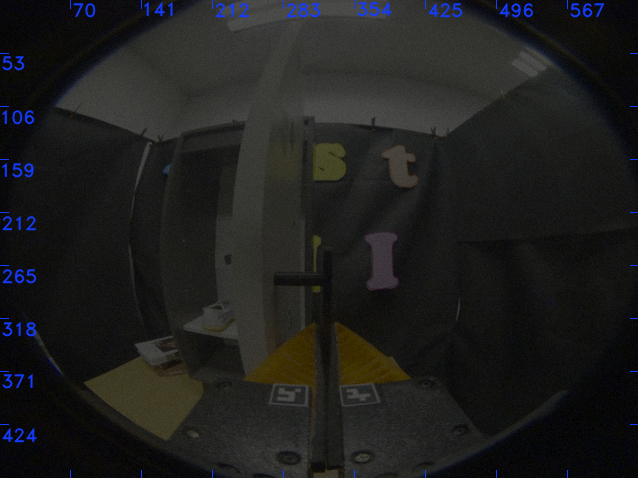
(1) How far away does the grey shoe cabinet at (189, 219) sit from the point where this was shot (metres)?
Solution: about 0.561 m
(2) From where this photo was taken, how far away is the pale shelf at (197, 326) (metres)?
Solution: about 0.478 m
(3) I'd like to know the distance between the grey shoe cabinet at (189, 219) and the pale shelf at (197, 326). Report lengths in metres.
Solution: about 0.362 m
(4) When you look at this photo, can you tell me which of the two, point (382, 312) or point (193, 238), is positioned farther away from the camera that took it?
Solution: point (382, 312)
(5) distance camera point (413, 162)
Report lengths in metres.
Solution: about 0.996 m
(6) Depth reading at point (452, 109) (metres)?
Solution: about 1.108 m
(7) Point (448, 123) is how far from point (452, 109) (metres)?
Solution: about 0.261 m
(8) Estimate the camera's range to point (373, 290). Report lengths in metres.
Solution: about 0.964 m
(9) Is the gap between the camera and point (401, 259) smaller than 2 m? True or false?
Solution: true
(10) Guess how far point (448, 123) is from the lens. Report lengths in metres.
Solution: about 1.094 m
